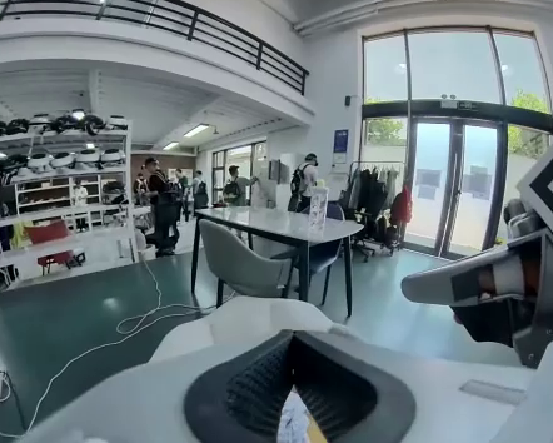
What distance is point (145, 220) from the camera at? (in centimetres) 272.9 cm
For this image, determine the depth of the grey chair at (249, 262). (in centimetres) 69.5 cm
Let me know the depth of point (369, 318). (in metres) 1.213 m
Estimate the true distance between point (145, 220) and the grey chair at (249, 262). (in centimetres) 285.1 cm
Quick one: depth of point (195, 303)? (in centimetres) 136.3 cm
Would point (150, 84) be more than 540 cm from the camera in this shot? no
